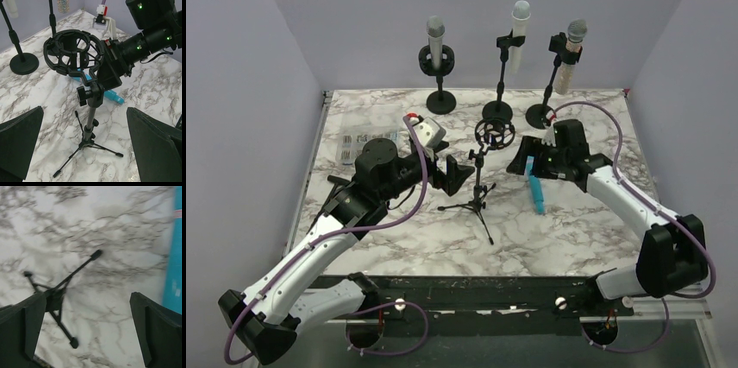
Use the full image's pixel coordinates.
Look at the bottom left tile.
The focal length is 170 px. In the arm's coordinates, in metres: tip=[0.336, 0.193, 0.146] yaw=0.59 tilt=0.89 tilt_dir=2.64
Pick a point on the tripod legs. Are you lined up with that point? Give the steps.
Tripod legs: at (58, 294)
Going straight down, the gripper lands at: (132, 278)
Offset right in the picture ≈ -0.123 m
Offset up in the picture ≈ -0.032 m
Picture right, in the arm's axes = (cos(yaw), sin(yaw)) = (cos(0.59), sin(0.59)) = (0.831, 0.556)
Picture up, in the arm's axes = (-sin(yaw), cos(yaw)) = (-0.556, 0.831)
Move = offset right × picture right + offset up × picture up = -0.123 × (0.831, 0.556) + (-0.032) × (-0.556, 0.831) = (-0.084, -0.095) m
New position = tip + move = (0.336, 0.193) + (-0.084, -0.095) = (0.252, 0.098) m
Distance to move = √((-0.084)² + (-0.095)²) = 0.127 m
Lined up (within 0.02 m)? 0.127 ≥ 0.02, so no
